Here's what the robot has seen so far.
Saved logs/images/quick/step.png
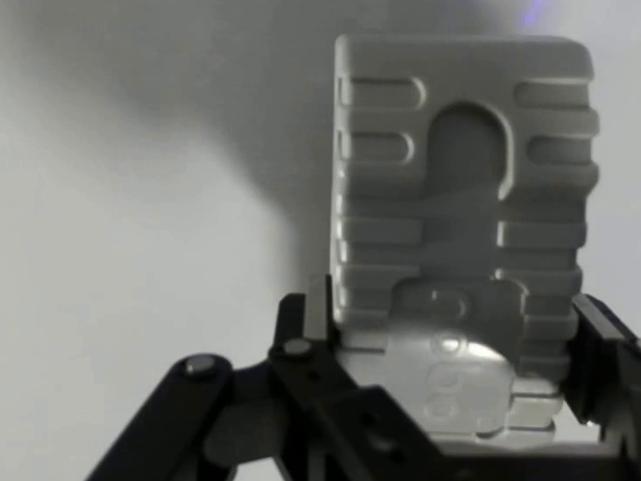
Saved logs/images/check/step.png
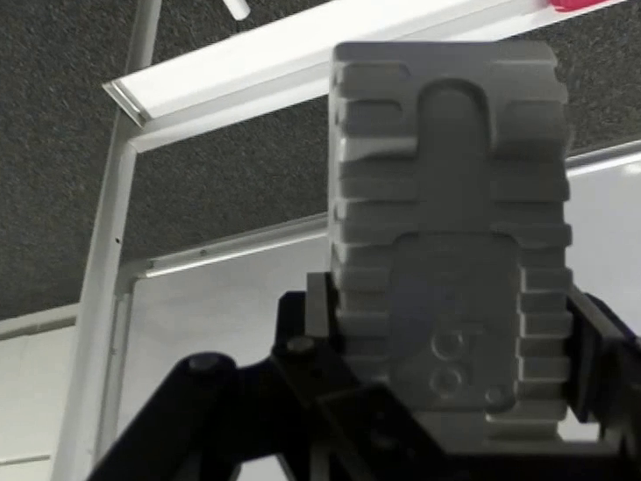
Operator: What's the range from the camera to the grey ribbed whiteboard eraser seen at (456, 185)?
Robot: Around 5.5 in.
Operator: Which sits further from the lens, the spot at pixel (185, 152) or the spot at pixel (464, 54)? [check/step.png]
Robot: The spot at pixel (185, 152).
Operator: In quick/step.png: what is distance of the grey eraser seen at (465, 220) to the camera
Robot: Around 5.2 in.
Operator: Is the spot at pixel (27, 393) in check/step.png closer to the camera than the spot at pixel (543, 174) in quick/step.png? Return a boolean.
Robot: False
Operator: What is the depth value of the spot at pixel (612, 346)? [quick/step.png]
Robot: Around 5.0 in.
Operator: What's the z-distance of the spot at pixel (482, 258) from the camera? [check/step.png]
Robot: Around 5.5 in.
